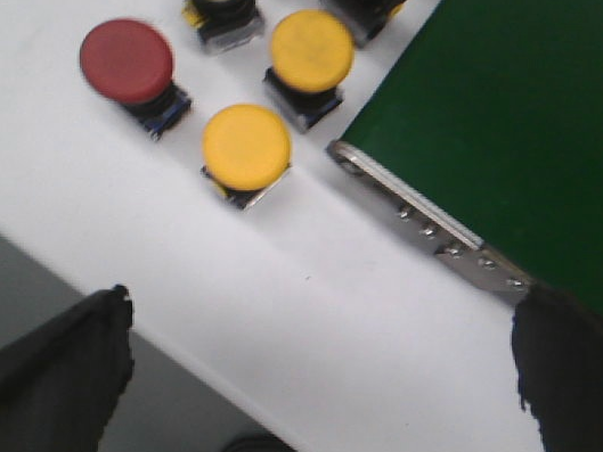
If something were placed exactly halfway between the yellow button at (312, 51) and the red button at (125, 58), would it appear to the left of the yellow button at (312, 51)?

yes

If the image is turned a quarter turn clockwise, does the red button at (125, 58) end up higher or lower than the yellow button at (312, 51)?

higher

